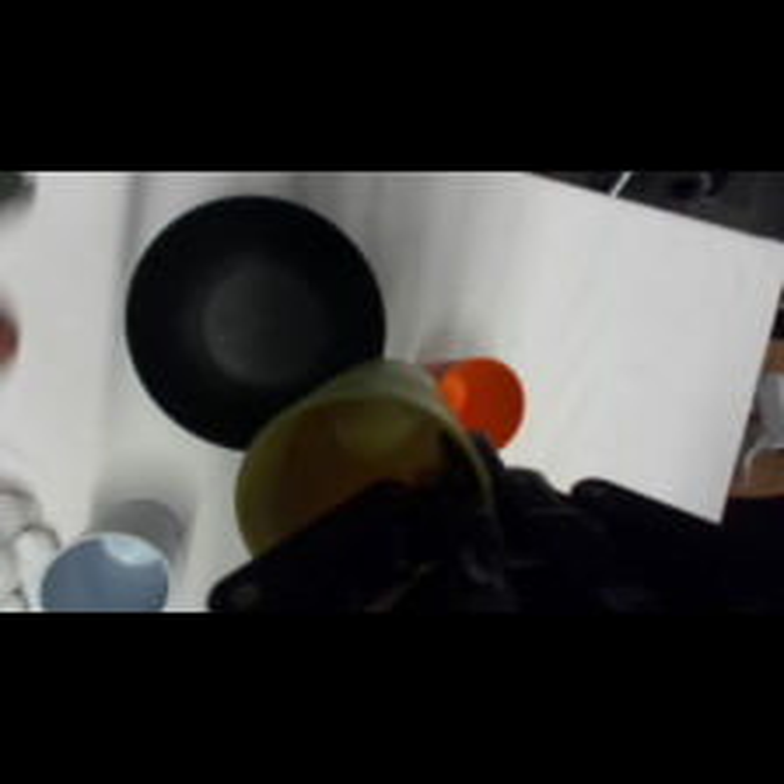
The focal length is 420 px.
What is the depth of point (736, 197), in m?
1.312
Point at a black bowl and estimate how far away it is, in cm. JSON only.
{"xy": [257, 320], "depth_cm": 35.0}
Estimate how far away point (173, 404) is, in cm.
29.4
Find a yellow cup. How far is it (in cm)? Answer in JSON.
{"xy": [355, 470], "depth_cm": 19.9}
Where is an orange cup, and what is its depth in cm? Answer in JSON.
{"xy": [484, 397], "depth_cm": 38.3}
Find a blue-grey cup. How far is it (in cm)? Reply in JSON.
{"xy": [106, 568], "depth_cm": 33.5}
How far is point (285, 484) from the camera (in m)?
0.160
